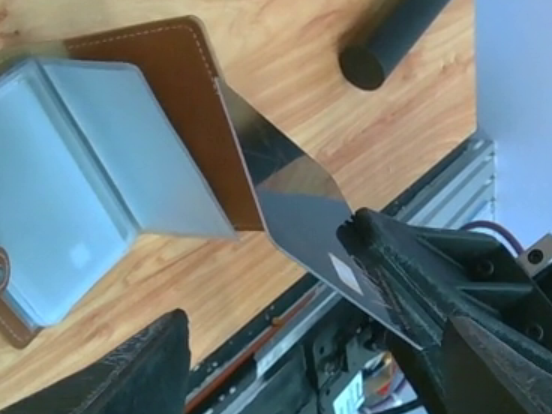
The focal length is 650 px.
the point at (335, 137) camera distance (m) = 0.473
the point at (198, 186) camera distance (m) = 0.274
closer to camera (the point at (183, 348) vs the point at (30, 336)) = point at (183, 348)
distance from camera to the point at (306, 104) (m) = 0.437
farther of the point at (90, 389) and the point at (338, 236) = point at (338, 236)
